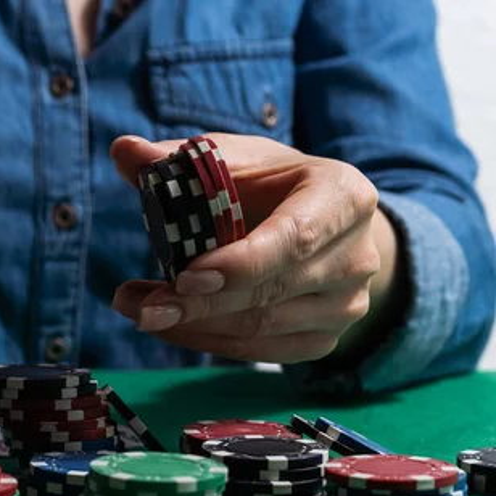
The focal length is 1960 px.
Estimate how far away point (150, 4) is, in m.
0.832
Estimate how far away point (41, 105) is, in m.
0.819
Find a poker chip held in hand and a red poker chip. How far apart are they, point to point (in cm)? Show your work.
Poker chip held in hand: at (189, 205), depth ≈ 58.9 cm
Red poker chip: at (392, 472), depth ≈ 54.9 cm
Gap in the image plane ≈ 9.4 cm
Depth gap = 58.9 - 54.9 = 4.0 cm
Total distance = √(gap in the image plane² + depth gap²) = √(9.4² + 4.0²) = 10.2 cm
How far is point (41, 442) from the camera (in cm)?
60.9
